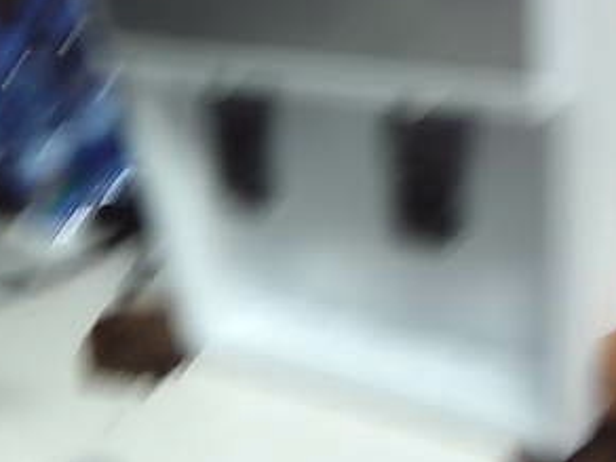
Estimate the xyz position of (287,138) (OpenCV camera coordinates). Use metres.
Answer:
(-0.011, -0.050, 0.528)

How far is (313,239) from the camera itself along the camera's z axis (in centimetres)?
58.1

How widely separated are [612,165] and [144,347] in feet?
1.104

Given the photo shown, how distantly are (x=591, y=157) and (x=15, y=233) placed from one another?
1.775ft

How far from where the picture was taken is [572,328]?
0.476 m

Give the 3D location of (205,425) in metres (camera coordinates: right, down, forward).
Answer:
(-0.062, 0.118, 0.576)

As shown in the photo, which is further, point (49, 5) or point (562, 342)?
point (49, 5)

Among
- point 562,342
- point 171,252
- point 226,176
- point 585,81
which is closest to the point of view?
point 585,81

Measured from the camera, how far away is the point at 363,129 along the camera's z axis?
49.9cm

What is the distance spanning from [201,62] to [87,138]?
365 millimetres

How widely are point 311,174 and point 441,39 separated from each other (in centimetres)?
15.0

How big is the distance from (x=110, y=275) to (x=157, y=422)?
0.190m

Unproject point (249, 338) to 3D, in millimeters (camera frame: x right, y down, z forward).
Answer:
(-37, 70, 617)

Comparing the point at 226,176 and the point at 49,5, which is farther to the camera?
the point at 49,5

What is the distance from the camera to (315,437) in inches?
21.85

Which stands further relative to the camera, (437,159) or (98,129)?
(98,129)

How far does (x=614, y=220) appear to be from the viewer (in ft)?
1.590

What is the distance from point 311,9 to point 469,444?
0.847 ft

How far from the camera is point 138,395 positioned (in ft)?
1.987

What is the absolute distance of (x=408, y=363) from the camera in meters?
0.579

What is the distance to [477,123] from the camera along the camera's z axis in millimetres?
450

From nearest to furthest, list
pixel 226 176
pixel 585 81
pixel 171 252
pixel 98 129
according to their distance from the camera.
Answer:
pixel 585 81 < pixel 226 176 < pixel 171 252 < pixel 98 129

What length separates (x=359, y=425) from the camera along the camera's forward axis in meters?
0.561
